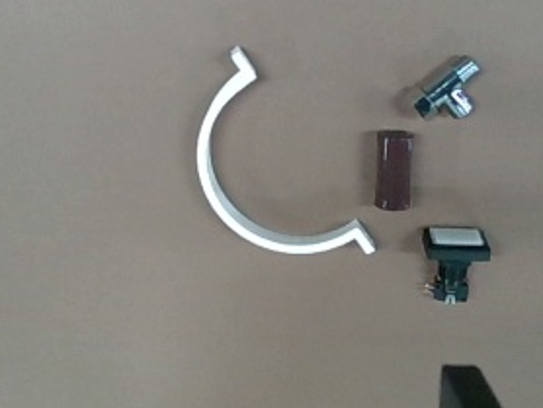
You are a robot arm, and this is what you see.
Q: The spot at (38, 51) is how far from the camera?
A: Roughly 610 mm from the viewpoint.
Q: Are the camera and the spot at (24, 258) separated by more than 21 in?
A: yep
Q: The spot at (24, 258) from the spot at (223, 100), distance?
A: About 230 mm, straight-line.
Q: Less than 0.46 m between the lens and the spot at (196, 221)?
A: nope
